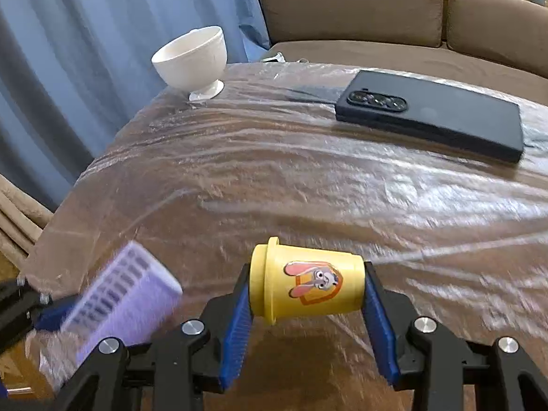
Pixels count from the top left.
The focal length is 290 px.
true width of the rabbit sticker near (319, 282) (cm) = 1.6
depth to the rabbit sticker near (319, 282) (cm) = 9.7
